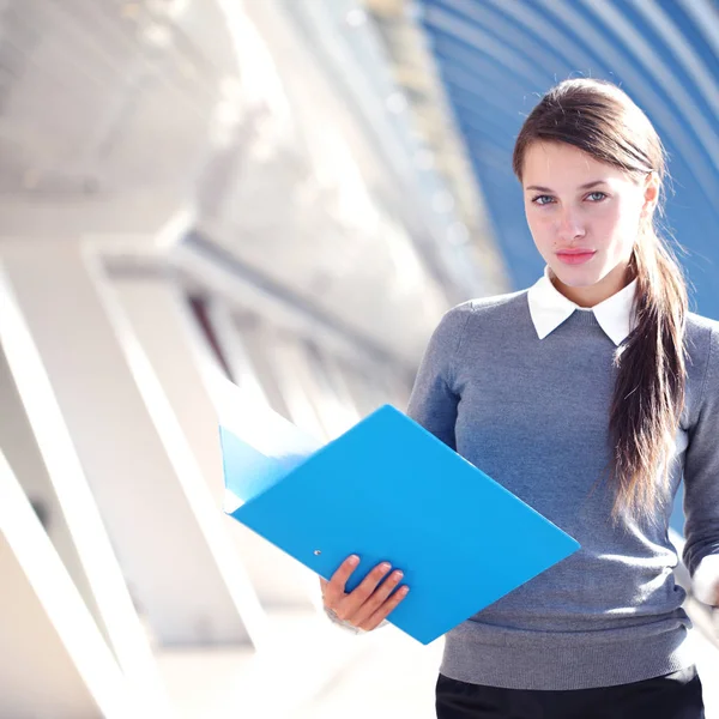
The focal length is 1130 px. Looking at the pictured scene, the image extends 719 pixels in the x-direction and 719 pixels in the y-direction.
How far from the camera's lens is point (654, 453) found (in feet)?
6.70

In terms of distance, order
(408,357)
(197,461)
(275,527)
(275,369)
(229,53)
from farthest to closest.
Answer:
(408,357), (275,369), (197,461), (229,53), (275,527)

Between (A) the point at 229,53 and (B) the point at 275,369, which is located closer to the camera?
(A) the point at 229,53

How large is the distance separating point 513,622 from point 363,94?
255 inches

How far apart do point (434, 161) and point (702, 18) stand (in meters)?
7.34

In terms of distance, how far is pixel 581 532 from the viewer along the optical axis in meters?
2.08

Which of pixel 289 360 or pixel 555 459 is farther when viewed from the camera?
pixel 289 360

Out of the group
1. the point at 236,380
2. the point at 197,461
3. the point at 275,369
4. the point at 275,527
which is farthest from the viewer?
the point at 275,369

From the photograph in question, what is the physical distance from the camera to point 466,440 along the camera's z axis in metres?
2.18

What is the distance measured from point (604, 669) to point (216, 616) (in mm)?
6345

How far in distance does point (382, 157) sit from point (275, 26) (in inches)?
138

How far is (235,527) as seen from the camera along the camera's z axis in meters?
10.1

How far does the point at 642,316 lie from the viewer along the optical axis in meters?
2.16

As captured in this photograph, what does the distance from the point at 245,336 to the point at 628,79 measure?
434 inches

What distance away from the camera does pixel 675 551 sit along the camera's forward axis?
7.14 ft

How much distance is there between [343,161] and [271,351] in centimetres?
778

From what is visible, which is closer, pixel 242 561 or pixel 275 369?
pixel 242 561

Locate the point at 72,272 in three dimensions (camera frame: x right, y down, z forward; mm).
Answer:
(-2290, -693, 9039)

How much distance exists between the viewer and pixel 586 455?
2.10m

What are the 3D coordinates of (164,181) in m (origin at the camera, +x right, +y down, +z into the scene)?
(-1.48, -1.35, 8.59)

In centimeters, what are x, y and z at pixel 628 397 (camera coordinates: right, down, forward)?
(49, 7, 206)

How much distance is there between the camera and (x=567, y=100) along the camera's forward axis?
6.95 ft

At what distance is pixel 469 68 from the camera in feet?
34.6
